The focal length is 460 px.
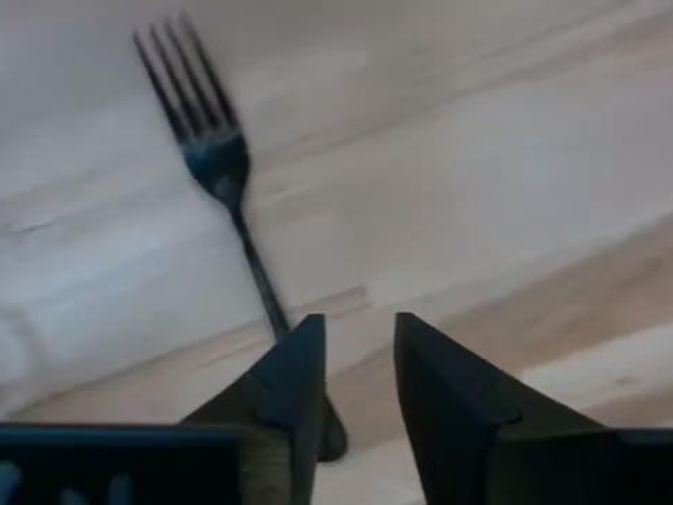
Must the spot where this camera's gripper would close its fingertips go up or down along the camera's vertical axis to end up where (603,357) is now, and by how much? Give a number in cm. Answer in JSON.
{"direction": "down", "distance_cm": 2.3}

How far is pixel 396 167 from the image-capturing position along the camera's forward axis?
0.173 meters

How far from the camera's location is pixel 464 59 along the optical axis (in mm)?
168

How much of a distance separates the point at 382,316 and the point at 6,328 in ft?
0.490

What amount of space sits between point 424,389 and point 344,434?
0.388 feet

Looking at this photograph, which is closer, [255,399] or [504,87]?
[255,399]

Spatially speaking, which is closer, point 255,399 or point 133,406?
point 255,399

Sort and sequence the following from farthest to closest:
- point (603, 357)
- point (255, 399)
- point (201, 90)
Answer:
point (603, 357), point (201, 90), point (255, 399)

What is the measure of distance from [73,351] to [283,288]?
0.290ft

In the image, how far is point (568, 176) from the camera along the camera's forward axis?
0.583ft

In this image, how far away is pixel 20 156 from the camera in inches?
6.48

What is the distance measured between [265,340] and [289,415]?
4.91 inches

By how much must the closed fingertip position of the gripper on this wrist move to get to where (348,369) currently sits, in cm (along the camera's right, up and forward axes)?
(-0.2, -2.8, 7.6)

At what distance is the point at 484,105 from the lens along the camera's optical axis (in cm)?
17.2

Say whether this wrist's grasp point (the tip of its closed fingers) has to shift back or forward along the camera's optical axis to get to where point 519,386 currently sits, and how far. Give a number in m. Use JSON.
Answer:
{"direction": "back", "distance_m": 0.039}

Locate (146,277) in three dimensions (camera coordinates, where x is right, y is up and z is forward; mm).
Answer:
(-74, -10, 175)

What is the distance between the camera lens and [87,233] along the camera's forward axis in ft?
0.560

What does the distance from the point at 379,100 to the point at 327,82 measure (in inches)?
0.80

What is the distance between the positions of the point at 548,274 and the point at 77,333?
0.622ft

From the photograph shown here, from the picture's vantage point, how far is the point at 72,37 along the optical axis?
0.159 metres

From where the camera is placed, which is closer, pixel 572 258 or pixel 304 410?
pixel 304 410

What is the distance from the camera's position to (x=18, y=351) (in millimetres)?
176

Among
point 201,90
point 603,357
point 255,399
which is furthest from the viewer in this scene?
point 603,357

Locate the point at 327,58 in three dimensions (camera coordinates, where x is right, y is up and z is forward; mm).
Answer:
(-3, 71, 165)

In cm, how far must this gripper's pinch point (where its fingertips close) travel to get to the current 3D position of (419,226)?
7.9

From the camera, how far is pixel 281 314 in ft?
0.591

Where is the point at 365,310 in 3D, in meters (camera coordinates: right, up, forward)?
(0.011, -0.023, 0.182)
